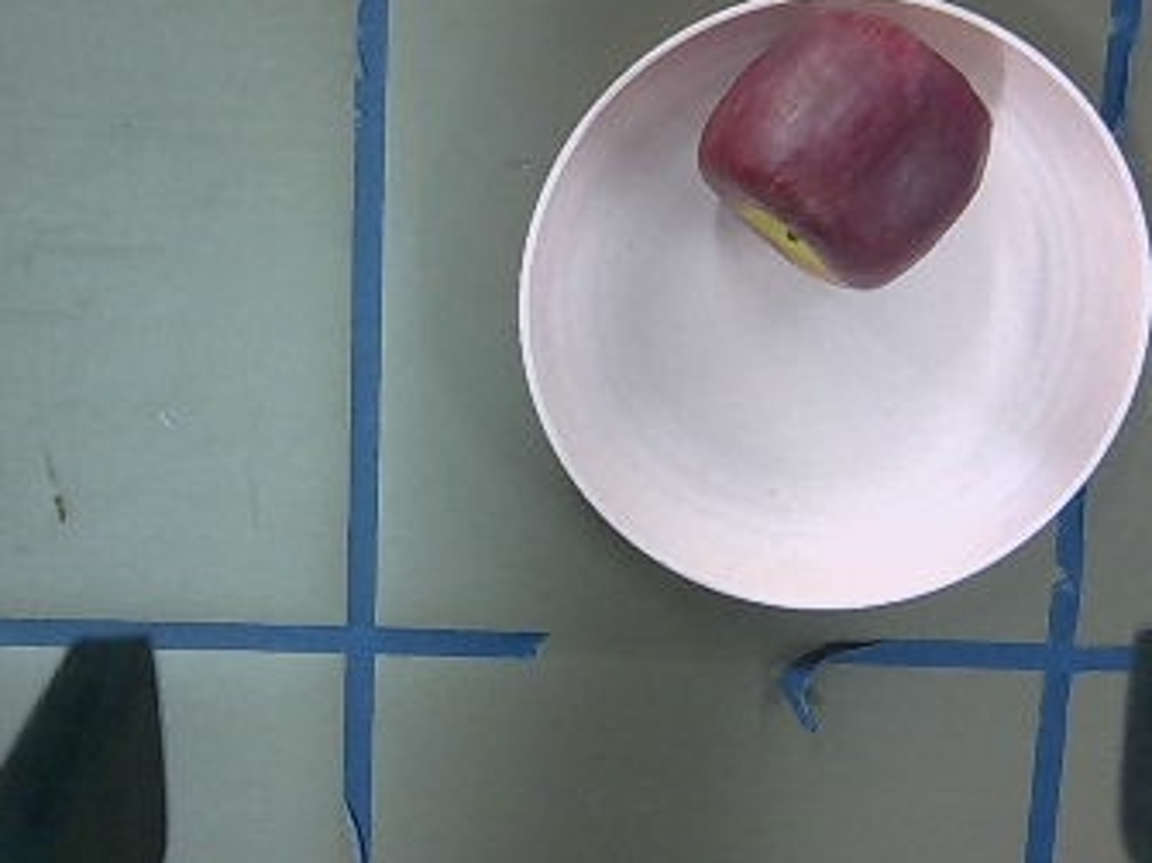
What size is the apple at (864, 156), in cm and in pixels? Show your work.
Actual size ~ 7.1 cm
Edges: (754, 62), (947, 228)
Apparent size = sqrt((947 - 754)**2 + (228 - 62)**2) = 255 px
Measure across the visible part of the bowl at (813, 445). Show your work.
Actual size ~ 19.4 cm
Edges: (520, 297), (1150, 297)
Apparent size = 1150 - 520 = 630 px
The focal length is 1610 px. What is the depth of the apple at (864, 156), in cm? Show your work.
Distance from the camera = focal length * actual size / apparent size = 1610 * 7.1 / 255 = 44.8 cm
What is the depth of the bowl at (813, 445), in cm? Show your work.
Distance from the camera = focal length * actual size / apparent size = 1610 * 19.4 / 630 = 49.6 cm
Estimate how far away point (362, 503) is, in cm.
53.5
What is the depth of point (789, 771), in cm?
55.4
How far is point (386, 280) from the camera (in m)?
0.52
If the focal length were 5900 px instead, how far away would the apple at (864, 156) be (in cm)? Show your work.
Distance from the camera = focal length * actual size / apparent size = 5900 * 7.1 / 255 = 164.3 cm
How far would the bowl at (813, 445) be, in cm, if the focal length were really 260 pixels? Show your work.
Distance from the camera = focal length * actual size / apparent size = 260 * 19.4 / 630 = 8.0 cm
